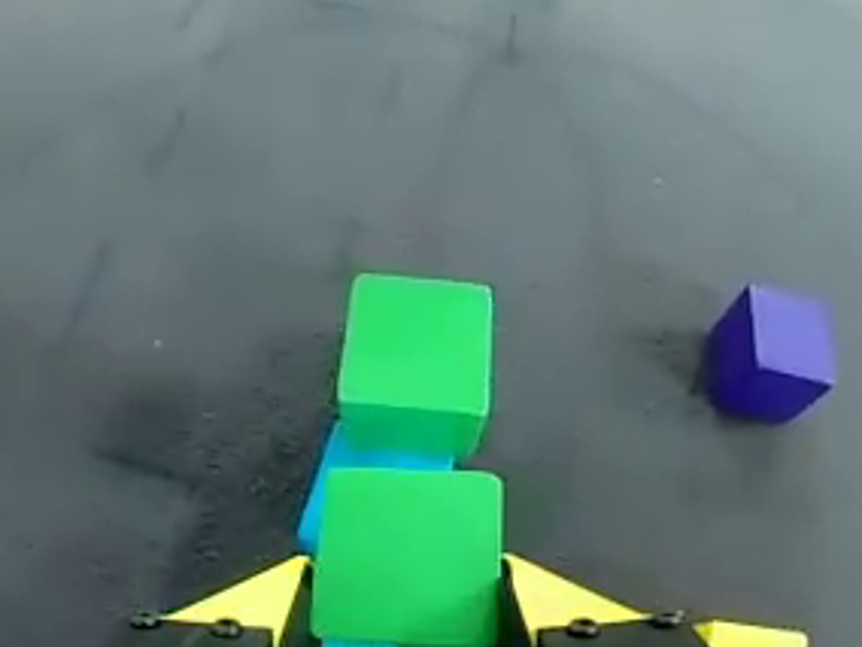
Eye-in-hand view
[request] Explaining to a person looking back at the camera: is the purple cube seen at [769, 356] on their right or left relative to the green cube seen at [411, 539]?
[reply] left
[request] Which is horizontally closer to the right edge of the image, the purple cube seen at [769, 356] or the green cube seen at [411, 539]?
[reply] the purple cube
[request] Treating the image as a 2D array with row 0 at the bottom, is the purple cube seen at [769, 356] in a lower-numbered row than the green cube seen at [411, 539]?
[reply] no
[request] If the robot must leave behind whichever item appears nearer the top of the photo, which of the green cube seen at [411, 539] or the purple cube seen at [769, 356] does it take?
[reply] the green cube
